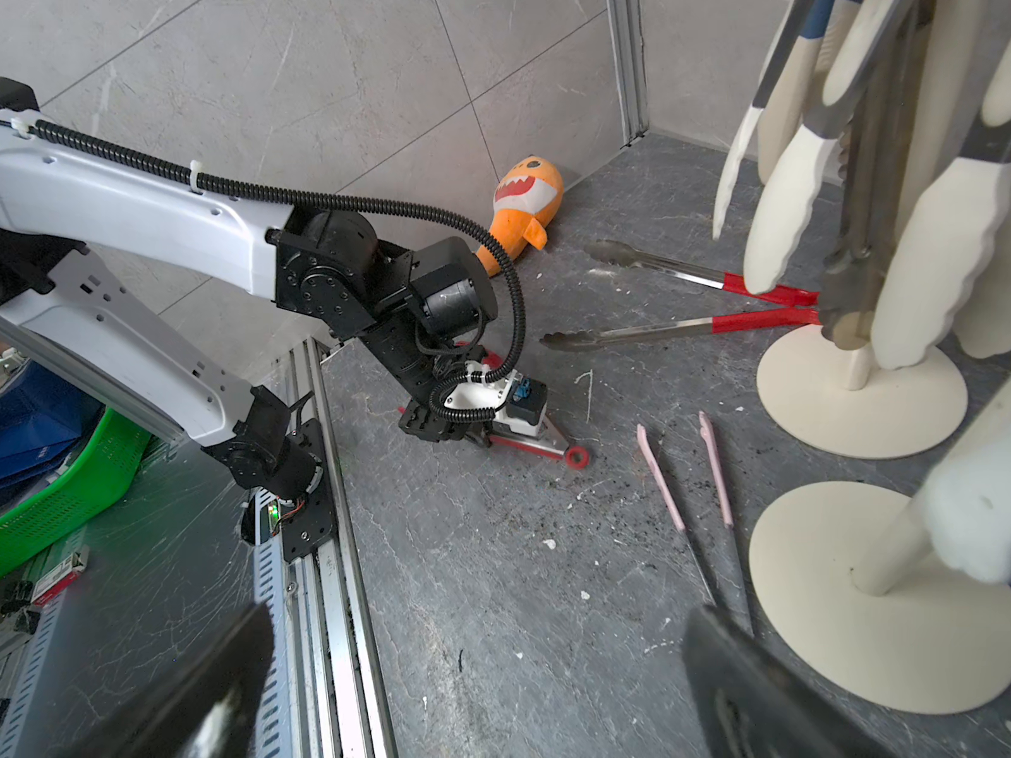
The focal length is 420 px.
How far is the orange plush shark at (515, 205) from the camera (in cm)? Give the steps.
Physical size ~ 9.6 cm
Edge pixels: (494, 197), (551, 218)
Size in pixels = sqrt((551 - 494)**2 + (218 - 197)**2) = 61 px
Depth = focal length * physical size / size in pixels = 420 * 9.6 / 61 = 66.1 cm
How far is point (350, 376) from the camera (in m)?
0.677
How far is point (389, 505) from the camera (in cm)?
50.0
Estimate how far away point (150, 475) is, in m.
0.732
